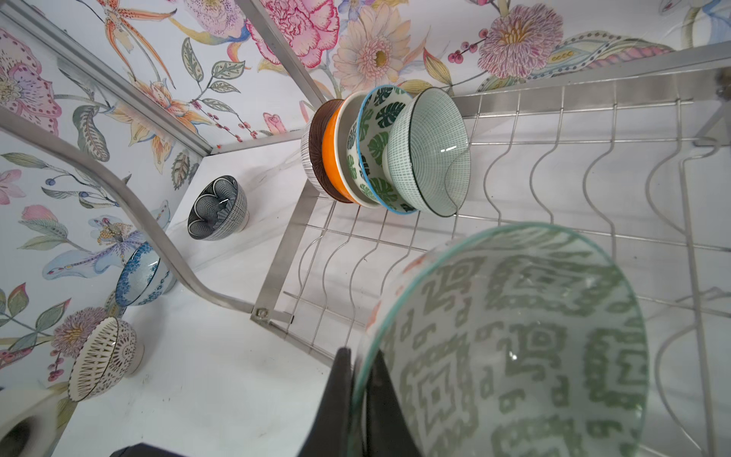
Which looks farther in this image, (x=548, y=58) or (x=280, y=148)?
(x=280, y=148)

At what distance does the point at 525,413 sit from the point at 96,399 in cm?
66.8

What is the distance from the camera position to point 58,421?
0.493 meters

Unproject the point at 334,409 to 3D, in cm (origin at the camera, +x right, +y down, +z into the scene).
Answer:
(-0.5, 4.6, 6.5)

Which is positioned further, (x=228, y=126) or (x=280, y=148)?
(x=228, y=126)

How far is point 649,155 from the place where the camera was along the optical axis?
0.235 metres

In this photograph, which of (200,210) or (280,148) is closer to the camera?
(200,210)

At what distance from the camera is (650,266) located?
204 mm

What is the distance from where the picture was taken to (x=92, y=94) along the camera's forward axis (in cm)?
52.8

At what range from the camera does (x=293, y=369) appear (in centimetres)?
30.7

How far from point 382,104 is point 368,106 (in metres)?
0.027

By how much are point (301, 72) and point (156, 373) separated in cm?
48.7

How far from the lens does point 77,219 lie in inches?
20.26

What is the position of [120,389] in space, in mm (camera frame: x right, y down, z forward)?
(-401, 277, 435)

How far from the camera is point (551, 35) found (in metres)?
0.311

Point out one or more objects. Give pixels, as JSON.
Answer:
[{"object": "bowl", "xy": [514, 339]}]

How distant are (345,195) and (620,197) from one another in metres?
0.253

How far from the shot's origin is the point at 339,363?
8.3 centimetres
